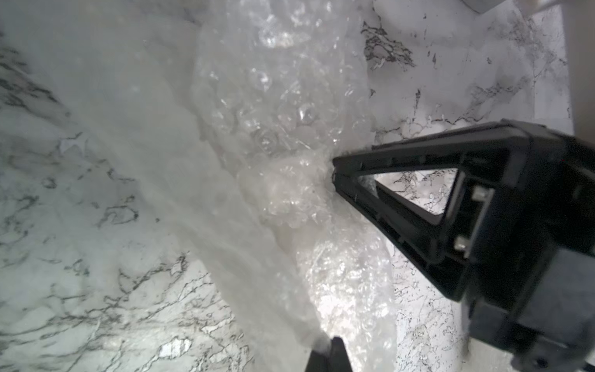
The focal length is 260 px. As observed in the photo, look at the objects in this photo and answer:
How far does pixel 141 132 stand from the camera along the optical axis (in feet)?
0.442

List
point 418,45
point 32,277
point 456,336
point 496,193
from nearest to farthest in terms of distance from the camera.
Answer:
1. point 496,193
2. point 32,277
3. point 418,45
4. point 456,336

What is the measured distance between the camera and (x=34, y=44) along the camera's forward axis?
0.391 feet

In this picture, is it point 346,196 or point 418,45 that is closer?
point 346,196

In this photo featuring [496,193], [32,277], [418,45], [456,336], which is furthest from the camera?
[456,336]

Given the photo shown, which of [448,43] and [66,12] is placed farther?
[448,43]

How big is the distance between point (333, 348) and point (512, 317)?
0.057m

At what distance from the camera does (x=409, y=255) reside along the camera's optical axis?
4.19 inches

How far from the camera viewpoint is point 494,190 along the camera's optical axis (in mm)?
82

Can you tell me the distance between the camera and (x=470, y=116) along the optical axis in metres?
0.246

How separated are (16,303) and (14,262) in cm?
1.7

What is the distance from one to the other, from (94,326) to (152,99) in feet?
0.352

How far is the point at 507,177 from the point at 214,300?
0.154 m

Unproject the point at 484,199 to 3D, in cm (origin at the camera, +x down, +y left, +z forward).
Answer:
(0.4, -6.6, 8.5)

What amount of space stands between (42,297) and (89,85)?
0.090 m

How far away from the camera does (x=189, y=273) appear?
14.8cm

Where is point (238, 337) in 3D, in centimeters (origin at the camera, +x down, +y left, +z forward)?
(8.9, 3.7, 16.3)

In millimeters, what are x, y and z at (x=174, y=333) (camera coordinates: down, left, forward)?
(77, 68, 147)

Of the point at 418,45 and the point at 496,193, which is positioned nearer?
the point at 496,193

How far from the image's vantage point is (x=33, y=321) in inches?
4.84

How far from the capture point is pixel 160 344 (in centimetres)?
14.5

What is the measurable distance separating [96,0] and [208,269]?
12.8 cm

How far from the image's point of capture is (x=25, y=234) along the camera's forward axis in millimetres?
121
